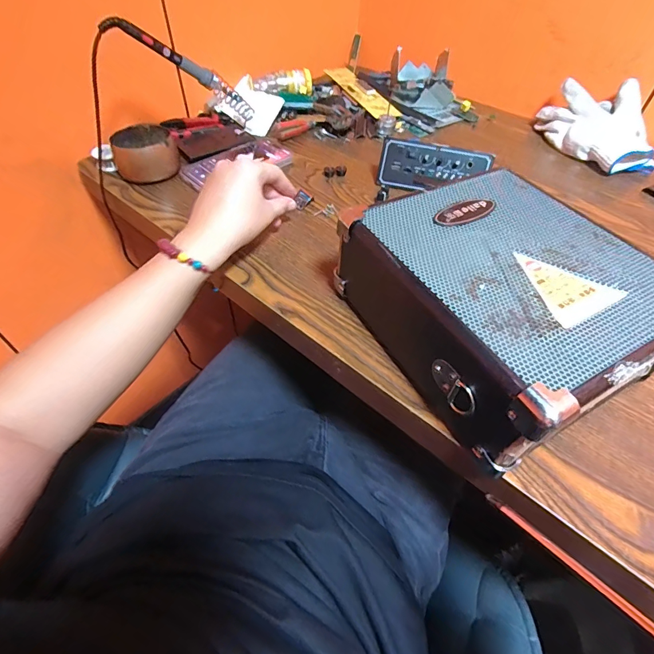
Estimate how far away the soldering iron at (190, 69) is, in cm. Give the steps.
Edges: (103, 19), (253, 112)
Actual span parallel to the image plane ≈ 24.1 cm
Span in pixels = sqrt((253 - 103)^2 + (112 - 19)^2) = 176 px
Focal length ≈ 380 px
Depth = focal length * actual span / span in pixels = 380 * 24.1 / 176 = 52.0 cm
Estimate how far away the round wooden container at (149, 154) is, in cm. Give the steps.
Edges: (112, 154), (178, 154)
Actual span parallel to the image plane ≈ 9.6 cm
Span in pixels = 178 - 112 = 66 px
Depth = focal length * actual span / span in pixels = 380 * 9.6 / 66 = 55.3 cm
